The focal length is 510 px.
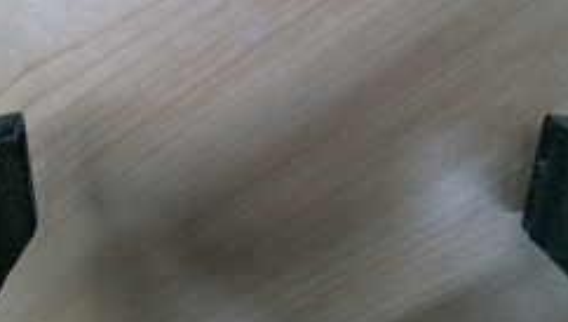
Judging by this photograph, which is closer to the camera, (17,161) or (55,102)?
(17,161)

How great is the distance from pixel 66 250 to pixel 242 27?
2.69 inches

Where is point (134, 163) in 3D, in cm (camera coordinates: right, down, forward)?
(-3.3, 0.1, 11.0)

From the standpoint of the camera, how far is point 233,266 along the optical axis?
0.389 ft

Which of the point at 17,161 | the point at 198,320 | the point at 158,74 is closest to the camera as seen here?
the point at 17,161

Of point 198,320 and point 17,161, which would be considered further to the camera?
point 198,320

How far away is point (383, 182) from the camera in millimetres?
110

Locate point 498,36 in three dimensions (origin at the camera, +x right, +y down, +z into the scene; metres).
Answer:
(0.040, -0.023, 0.099)

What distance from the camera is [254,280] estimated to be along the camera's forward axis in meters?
0.120

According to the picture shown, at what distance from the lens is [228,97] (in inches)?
4.11

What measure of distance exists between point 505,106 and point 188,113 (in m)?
0.063

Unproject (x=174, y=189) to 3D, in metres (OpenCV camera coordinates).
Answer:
(-0.025, 0.006, 0.112)

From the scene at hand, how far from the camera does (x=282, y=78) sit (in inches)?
4.04

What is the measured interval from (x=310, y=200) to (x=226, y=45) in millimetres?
38

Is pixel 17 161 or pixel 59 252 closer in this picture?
pixel 17 161

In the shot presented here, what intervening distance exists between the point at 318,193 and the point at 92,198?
5.1cm

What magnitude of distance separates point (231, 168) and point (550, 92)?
2.52 inches

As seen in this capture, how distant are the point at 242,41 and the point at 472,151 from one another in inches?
2.01

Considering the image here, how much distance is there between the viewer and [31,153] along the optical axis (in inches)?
4.31

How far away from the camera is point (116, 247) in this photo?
0.118 meters

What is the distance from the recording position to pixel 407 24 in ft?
0.322

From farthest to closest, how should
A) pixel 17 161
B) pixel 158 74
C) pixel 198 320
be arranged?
1. pixel 198 320
2. pixel 158 74
3. pixel 17 161

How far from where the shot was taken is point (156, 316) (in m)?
0.125
